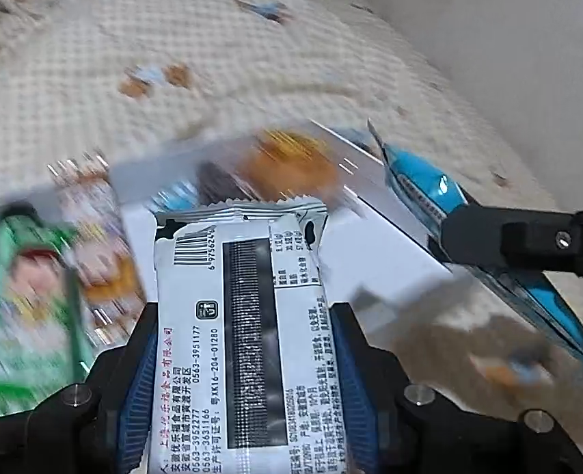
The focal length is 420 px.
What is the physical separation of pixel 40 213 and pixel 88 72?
0.619ft

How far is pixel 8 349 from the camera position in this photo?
15.2 centimetres

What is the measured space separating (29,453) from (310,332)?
2.82 inches

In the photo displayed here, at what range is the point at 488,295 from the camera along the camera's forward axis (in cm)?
26.7

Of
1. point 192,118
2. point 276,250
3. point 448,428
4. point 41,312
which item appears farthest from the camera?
point 192,118

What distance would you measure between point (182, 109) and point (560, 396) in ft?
1.30

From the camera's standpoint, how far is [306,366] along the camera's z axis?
9.9 cm

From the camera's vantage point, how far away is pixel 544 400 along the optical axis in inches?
7.78

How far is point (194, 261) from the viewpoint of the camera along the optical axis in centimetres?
11.7

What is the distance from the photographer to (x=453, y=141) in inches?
19.03

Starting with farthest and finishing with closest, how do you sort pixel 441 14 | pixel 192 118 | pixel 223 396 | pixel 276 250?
pixel 441 14, pixel 192 118, pixel 276 250, pixel 223 396

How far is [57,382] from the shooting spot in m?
0.15

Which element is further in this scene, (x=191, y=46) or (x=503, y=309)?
(x=191, y=46)

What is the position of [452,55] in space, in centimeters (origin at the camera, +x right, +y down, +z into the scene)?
(37.6, -40.3, 84.4)

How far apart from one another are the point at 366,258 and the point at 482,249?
0.17 meters

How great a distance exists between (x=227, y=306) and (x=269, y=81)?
0.37 m

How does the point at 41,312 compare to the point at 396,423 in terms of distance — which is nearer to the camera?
the point at 396,423

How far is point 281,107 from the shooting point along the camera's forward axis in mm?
413

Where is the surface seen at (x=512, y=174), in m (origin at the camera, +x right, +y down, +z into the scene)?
(0.364, -0.094, 0.613)

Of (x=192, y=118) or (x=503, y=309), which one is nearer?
(x=503, y=309)

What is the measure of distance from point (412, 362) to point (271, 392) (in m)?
0.15

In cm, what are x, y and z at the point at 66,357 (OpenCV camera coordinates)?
(-9.9, 5.6, 16.4)

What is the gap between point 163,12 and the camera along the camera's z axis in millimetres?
430
